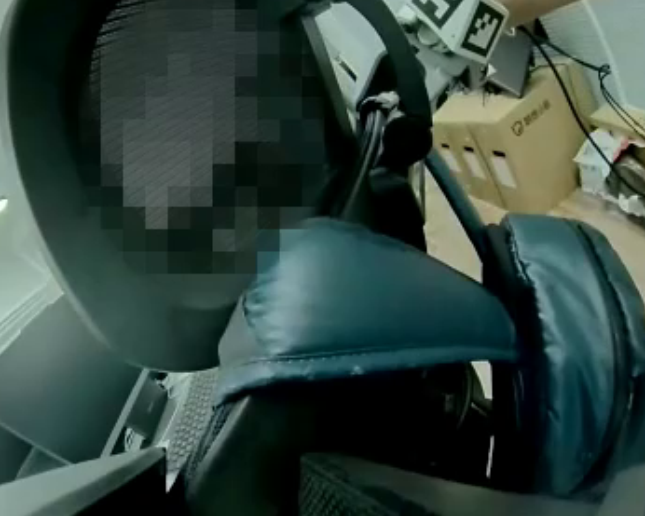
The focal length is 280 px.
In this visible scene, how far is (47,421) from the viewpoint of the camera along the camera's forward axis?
29.0 cm

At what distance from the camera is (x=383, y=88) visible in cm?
35.6

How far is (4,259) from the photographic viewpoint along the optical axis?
7.111ft

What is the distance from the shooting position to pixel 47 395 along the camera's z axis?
327 mm

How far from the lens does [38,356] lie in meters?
0.36

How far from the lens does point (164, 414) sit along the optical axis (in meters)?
0.58

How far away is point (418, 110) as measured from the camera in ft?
1.11
